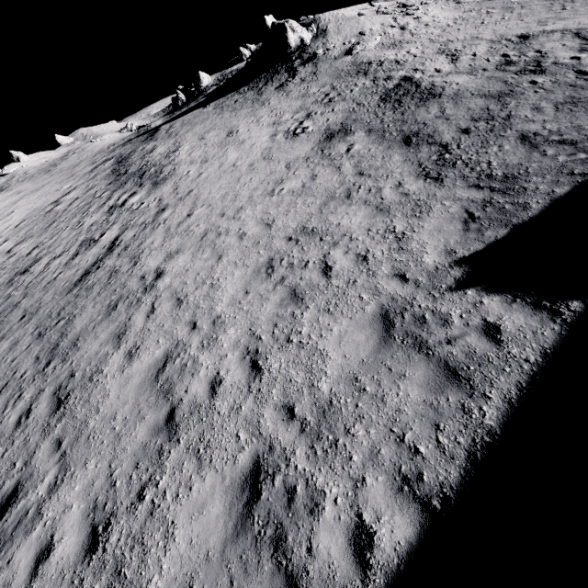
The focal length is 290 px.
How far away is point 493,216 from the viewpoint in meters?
7.63

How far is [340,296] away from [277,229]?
4.26 metres

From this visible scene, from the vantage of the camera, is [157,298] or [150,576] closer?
[150,576]

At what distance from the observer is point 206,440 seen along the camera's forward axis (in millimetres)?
5918

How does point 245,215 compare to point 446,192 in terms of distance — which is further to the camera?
point 245,215

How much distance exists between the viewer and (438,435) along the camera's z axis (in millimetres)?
4617

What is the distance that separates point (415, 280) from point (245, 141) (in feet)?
50.6

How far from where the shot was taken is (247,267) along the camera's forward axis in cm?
951

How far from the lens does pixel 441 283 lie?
22.1ft

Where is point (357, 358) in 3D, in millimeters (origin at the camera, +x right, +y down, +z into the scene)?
(1330, 1349, 6125)

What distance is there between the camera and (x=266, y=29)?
92.0ft

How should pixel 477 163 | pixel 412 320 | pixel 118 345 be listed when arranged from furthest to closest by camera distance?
pixel 477 163 > pixel 118 345 > pixel 412 320

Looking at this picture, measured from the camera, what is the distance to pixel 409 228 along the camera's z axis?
8.40 metres

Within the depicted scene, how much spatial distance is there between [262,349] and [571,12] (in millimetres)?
24073

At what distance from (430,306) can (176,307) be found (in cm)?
725

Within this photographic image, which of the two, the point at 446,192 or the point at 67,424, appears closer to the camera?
the point at 67,424

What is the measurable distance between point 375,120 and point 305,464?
15.1 metres

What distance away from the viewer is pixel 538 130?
956 cm

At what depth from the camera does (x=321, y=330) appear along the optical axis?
6.91 metres

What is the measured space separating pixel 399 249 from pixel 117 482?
8369 mm

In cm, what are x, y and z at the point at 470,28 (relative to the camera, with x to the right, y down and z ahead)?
(1155, -1731, 1920)

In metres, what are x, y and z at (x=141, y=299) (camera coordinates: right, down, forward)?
(-5.28, 0.21, 10.15)

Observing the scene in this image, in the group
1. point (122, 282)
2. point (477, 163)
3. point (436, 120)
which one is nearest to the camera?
point (477, 163)
